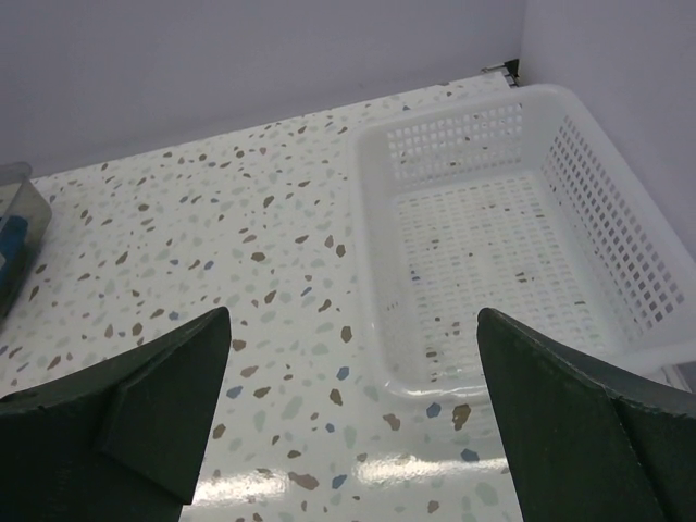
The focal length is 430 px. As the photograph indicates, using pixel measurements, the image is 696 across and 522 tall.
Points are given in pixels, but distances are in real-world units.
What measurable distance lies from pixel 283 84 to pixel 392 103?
193 millimetres

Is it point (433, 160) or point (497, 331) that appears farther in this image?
point (433, 160)

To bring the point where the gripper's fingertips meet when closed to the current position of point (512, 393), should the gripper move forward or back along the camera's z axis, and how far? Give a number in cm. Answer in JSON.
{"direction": "back", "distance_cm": 3.3}

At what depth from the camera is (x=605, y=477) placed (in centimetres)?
7.3

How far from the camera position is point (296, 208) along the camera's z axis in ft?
1.996

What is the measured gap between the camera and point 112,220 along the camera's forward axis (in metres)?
0.679

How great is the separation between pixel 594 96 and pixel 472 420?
0.403 meters

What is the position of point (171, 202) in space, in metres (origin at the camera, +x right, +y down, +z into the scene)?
(-0.293, -0.102, 0.674)

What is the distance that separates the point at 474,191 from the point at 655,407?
51.4 cm

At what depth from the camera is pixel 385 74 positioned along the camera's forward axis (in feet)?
2.416

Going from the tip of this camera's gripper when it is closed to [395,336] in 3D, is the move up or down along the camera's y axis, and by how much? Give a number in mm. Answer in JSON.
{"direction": "down", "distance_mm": 47}

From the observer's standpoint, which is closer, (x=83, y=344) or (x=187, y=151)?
(x=83, y=344)

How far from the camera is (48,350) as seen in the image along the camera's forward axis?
547 mm

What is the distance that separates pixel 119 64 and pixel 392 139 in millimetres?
488

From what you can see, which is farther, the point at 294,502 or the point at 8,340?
the point at 8,340

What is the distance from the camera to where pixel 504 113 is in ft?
1.663

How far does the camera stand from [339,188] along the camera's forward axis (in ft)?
2.020

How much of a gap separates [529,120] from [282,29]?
1.340ft

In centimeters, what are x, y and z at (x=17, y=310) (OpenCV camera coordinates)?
(-48.3, 6.1, 60.2)

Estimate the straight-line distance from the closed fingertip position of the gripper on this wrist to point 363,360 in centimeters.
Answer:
31.5

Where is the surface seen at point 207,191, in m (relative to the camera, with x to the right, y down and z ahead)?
(-0.235, -0.119, 0.671)

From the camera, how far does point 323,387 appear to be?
44.5 cm

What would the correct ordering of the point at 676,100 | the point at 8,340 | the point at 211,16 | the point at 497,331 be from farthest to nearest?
the point at 211,16 → the point at 8,340 → the point at 676,100 → the point at 497,331

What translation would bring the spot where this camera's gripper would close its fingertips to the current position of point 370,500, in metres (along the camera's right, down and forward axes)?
(0.013, 0.188, 0.225)

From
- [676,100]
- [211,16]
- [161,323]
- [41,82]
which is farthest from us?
[41,82]

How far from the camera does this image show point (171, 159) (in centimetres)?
74.5

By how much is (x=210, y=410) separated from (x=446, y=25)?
28.46 inches
